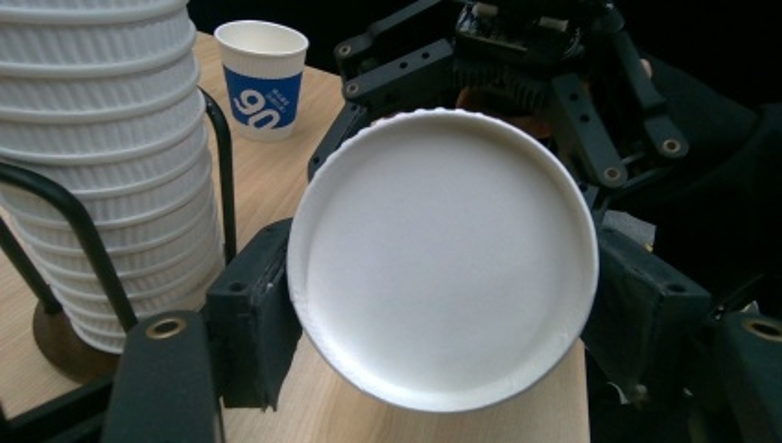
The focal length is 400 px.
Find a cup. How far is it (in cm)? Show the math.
Location: (272, 39)
Edges: (245, 136), (263, 23)
Span in the image = √((263 - 245)² + (136 - 23)²) = 114 px
Physical span ≈ 11.3 cm
Distance = focal length · physical span / span in the image = 400 · 11.3 / 114 = 39.6 cm
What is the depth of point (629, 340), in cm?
7.1
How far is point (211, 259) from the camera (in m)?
0.21
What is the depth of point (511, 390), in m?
0.07
